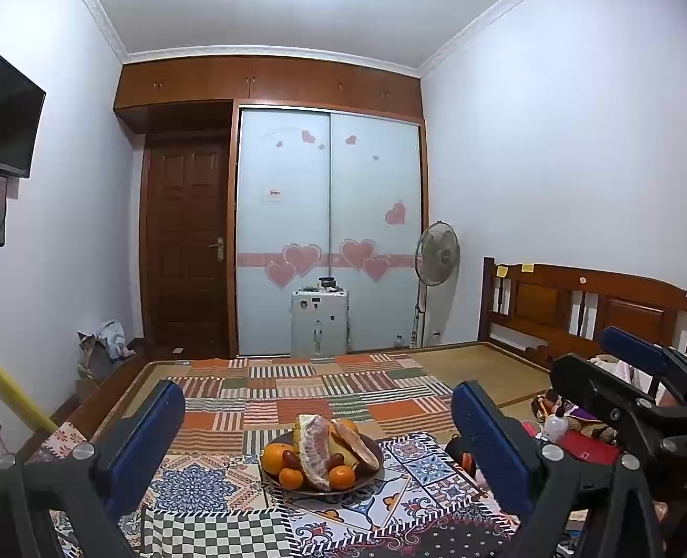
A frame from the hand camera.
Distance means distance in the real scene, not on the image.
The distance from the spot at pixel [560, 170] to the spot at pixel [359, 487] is 1.61 meters.
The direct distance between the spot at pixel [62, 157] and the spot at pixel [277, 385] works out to 1.77 meters.
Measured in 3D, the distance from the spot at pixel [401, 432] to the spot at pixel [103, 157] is 2.58 meters.
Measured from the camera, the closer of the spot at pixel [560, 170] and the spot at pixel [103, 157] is the spot at pixel [560, 170].
